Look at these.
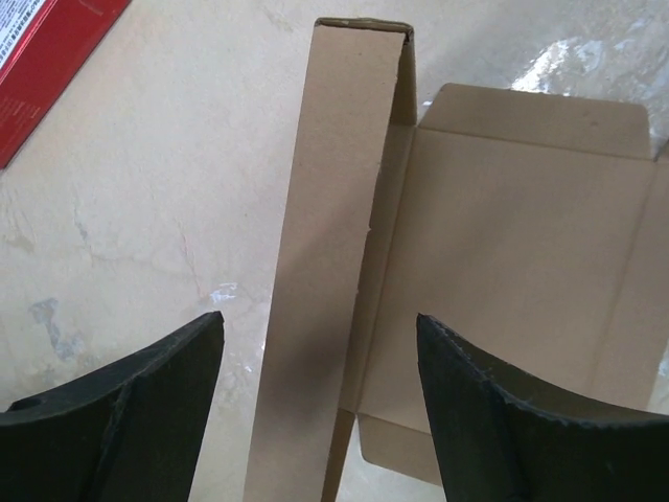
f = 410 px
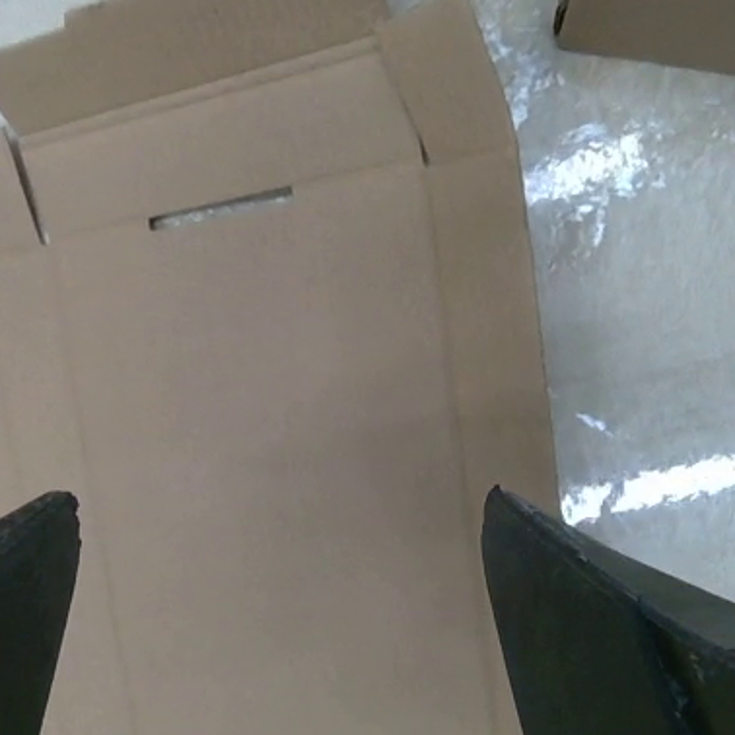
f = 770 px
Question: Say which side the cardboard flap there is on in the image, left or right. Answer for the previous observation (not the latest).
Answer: Right

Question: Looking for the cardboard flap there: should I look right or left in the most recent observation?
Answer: Left

